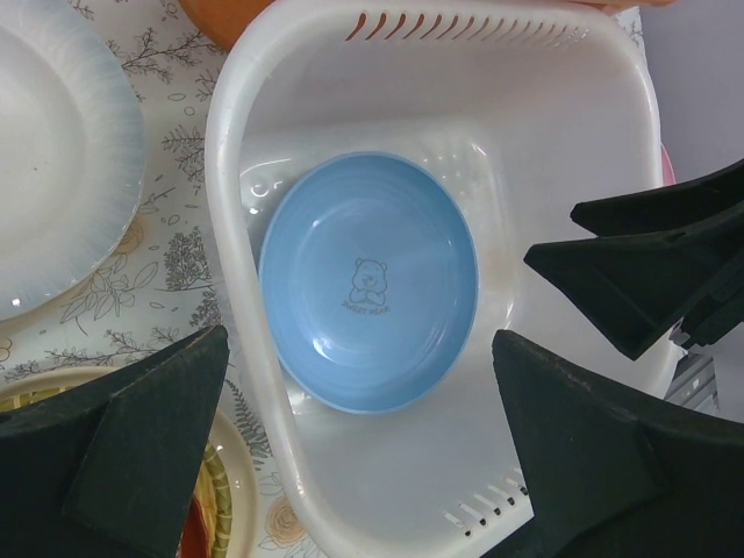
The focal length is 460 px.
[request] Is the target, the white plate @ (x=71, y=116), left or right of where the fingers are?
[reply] left
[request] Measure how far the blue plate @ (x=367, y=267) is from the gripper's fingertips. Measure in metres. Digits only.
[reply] 0.219
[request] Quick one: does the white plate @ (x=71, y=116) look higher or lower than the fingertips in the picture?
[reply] higher
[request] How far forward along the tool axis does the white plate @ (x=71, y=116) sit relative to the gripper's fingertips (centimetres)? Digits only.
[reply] 14.6
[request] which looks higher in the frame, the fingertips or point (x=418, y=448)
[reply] the fingertips
